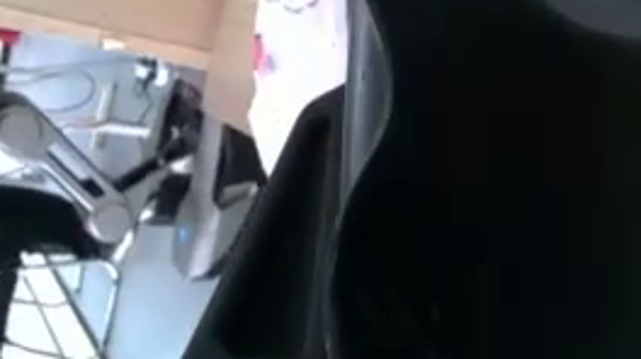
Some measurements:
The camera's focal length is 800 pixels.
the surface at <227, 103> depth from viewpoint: 3 ft.
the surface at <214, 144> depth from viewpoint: 6 ft.
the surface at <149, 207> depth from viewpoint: 7 ft.
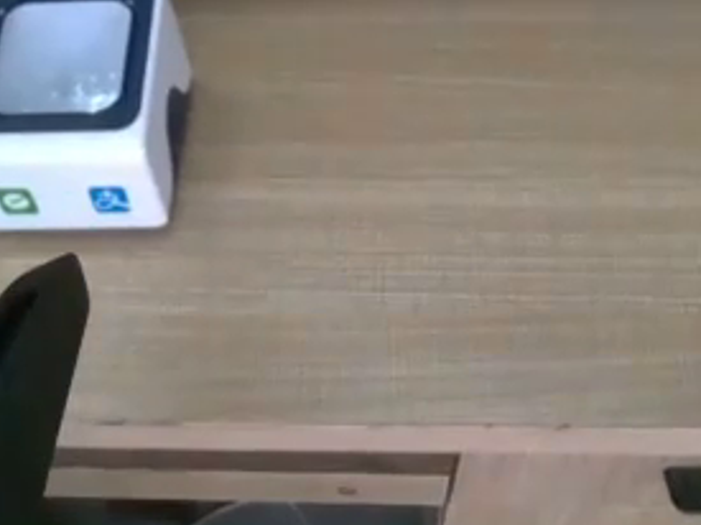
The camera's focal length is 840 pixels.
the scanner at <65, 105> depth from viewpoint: 1 ft.
